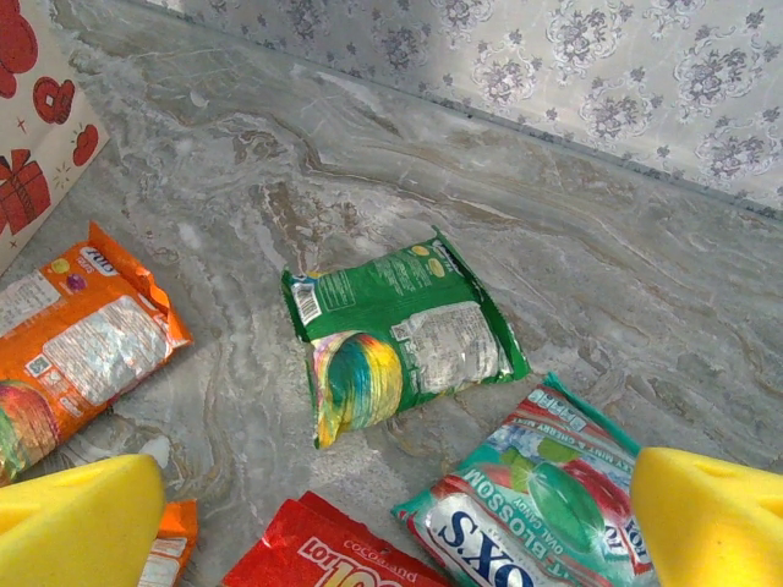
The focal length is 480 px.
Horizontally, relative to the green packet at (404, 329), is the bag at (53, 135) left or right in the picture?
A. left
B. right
A
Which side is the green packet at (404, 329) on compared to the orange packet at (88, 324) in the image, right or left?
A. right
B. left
A
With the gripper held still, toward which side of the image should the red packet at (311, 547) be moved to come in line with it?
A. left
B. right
B
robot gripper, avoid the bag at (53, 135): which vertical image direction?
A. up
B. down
B
